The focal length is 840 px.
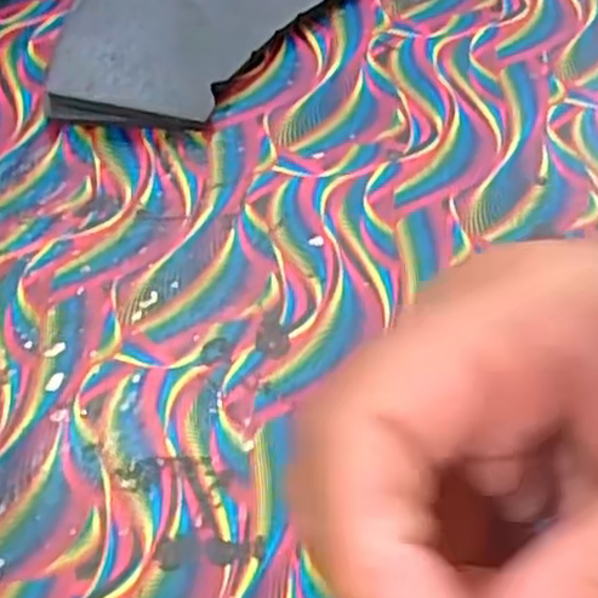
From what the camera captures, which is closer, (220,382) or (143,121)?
(220,382)

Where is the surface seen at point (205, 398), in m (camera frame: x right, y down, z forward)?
(-0.030, 0.031, 0.268)

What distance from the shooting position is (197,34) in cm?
34.7

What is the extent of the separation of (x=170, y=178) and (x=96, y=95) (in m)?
0.044

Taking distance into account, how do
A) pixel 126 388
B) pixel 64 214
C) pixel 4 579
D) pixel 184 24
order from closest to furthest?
1. pixel 4 579
2. pixel 126 388
3. pixel 64 214
4. pixel 184 24

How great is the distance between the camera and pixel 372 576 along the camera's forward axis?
0.124 meters

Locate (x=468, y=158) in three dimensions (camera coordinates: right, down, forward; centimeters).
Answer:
(6.6, -5.6, 33.9)

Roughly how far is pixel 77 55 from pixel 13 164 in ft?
0.169

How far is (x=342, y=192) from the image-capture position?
323 mm

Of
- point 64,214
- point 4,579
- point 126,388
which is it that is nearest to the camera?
point 4,579

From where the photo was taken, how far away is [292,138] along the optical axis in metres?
0.335

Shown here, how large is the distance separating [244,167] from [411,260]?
0.074 meters

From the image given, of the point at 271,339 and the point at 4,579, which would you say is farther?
the point at 271,339

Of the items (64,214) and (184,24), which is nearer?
(64,214)

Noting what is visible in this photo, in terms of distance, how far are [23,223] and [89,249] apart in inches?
1.06

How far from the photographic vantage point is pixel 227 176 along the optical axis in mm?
322

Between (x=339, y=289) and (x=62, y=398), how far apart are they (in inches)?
3.96

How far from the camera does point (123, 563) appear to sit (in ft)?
0.777

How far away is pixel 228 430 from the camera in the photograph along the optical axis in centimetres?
26.3

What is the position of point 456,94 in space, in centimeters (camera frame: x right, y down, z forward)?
(6.5, -8.6, 35.7)

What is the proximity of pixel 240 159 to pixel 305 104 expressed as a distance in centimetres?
4.1

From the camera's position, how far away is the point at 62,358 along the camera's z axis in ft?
0.882

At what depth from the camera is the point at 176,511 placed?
246 millimetres
